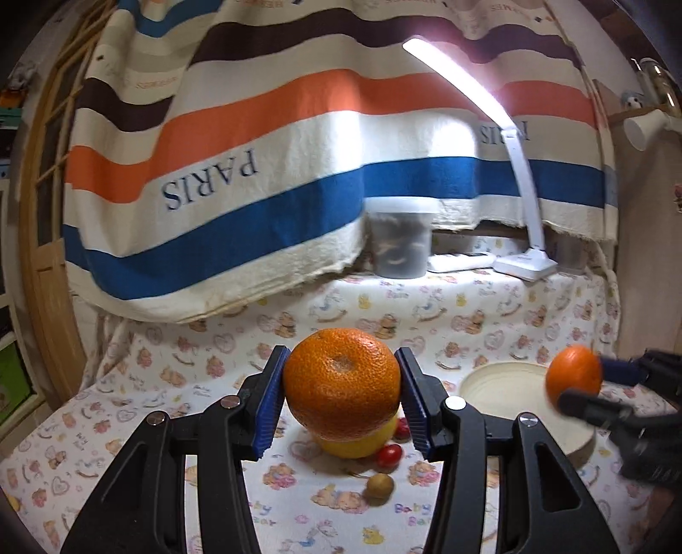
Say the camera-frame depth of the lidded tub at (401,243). Roughly 330 mm from the viewpoint.
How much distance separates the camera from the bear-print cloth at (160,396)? Approximately 301 mm.
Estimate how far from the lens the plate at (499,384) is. Depth: 297 mm.
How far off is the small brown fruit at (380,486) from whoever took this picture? 164 mm from the camera.
